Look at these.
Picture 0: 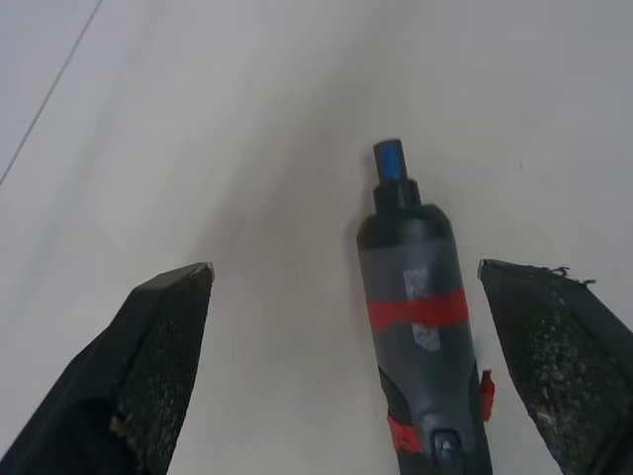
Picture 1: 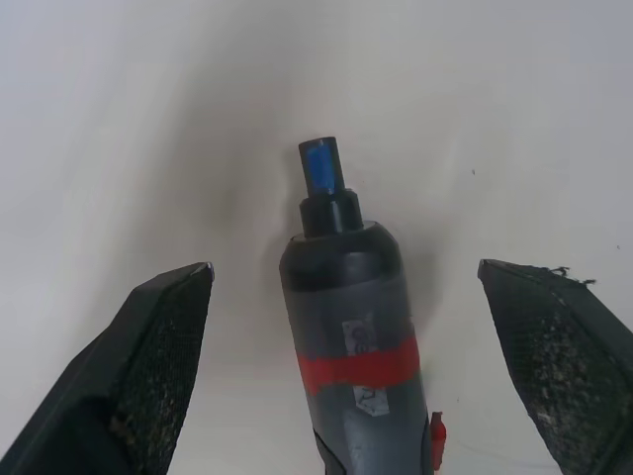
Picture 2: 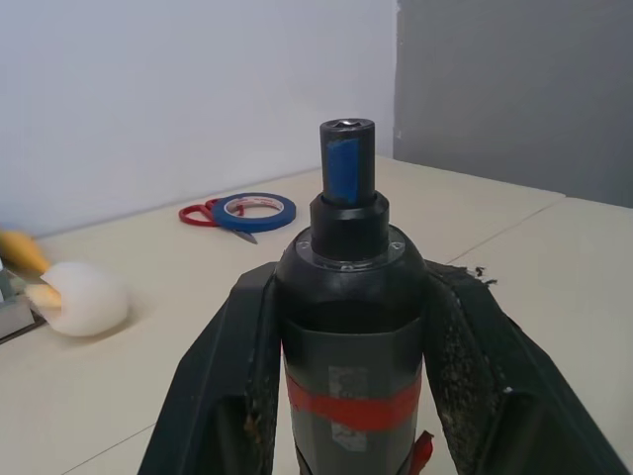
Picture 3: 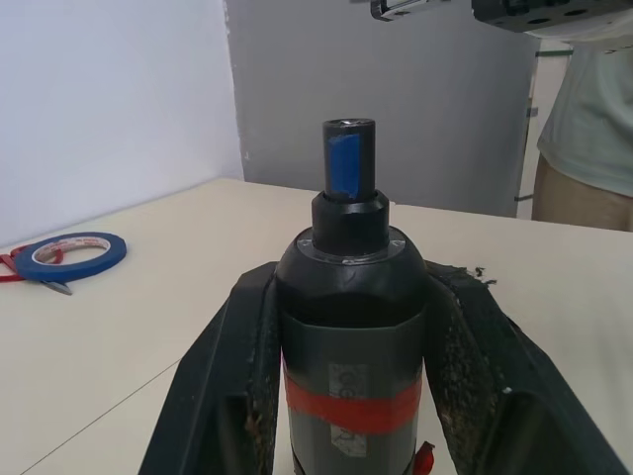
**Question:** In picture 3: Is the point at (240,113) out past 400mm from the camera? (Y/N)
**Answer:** Y.

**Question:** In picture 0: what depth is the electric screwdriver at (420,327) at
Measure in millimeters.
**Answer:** The estimated depth of the electric screwdriver at (420,327) from the camera is 125mm.

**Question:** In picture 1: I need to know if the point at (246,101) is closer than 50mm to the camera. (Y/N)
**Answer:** N.

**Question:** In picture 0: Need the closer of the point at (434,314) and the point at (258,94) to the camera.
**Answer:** Weighing the point at (434,314) against the point at (258,94) for camera distance, the nearer is the point at (434,314).

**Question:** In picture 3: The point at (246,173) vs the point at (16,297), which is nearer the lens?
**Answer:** Between the point at (246,173) and the point at (16,297), the one closer to the camera is the point at (16,297).

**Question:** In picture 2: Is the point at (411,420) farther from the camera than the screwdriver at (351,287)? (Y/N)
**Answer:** Y.

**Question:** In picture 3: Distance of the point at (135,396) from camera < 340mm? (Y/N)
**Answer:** Y.

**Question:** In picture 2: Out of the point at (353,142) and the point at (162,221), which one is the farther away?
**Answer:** Of the point at (353,142) and the point at (162,221), the more distant from the viewpoint is the point at (162,221).

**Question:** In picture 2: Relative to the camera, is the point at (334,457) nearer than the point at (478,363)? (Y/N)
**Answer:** N.

